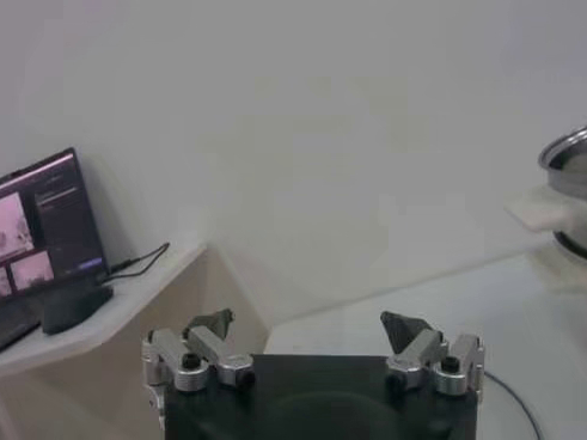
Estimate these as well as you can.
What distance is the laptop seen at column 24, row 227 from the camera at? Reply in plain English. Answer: 77.7 centimeters.
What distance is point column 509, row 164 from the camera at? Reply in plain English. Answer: 63.7 centimeters.
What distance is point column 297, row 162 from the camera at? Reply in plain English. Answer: 69.4 centimeters.
